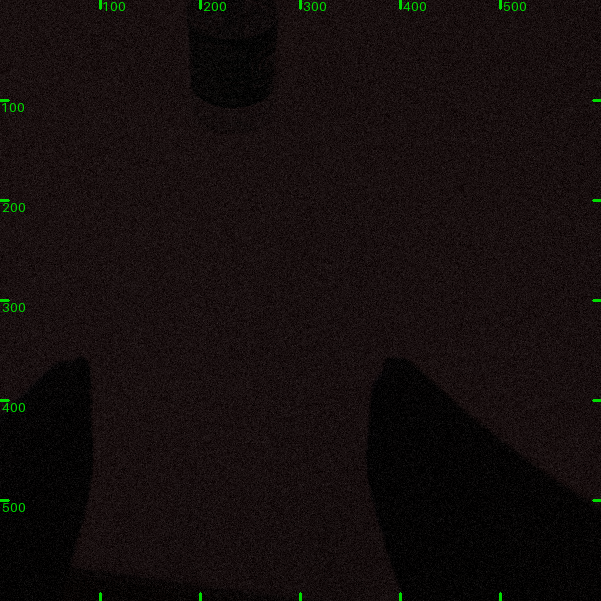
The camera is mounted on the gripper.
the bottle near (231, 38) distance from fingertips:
335 millimeters
